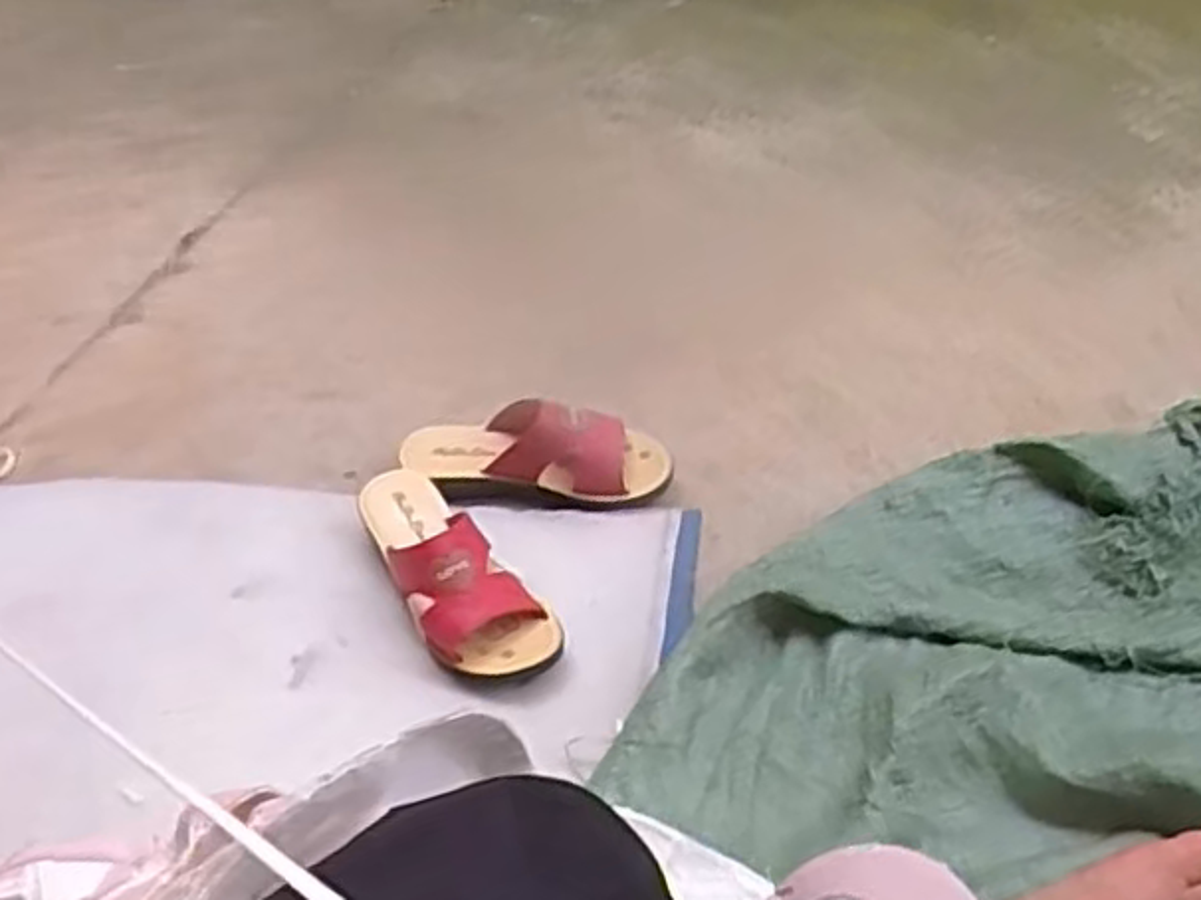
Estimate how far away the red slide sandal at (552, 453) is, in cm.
100.5
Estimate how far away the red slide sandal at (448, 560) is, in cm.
91.1
